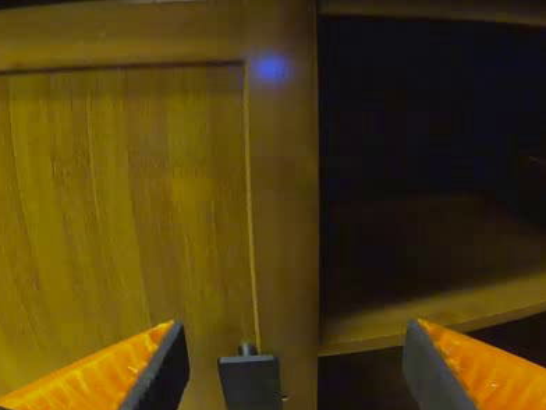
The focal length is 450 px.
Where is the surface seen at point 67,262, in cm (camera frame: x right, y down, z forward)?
(-10.9, 3.9, 22.0)

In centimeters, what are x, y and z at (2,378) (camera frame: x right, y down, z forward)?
(-19.6, 15.5, 26.2)

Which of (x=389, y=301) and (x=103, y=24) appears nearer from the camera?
(x=103, y=24)

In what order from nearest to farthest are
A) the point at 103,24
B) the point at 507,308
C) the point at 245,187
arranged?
the point at 103,24 → the point at 245,187 → the point at 507,308

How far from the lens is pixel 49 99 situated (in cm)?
18.1

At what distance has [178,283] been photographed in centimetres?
22.9

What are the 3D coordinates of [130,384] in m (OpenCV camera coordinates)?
(-0.041, 0.061, 0.116)

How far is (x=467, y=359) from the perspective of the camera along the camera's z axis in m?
0.123

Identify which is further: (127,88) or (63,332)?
(63,332)

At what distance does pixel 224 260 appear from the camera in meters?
0.225

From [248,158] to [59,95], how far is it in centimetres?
9.4

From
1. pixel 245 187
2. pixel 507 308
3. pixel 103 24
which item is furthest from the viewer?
pixel 507 308

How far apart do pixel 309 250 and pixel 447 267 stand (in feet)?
0.587

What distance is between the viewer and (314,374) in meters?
0.264

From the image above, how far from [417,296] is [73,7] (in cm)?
29.4

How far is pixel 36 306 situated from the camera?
232 millimetres

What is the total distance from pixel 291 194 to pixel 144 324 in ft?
0.399

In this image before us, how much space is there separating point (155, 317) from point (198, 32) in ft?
0.562

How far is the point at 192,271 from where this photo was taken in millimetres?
226

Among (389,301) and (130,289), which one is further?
(389,301)

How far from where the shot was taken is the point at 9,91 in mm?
178

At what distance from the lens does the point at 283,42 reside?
0.177m

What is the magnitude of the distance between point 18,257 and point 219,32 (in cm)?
17.2
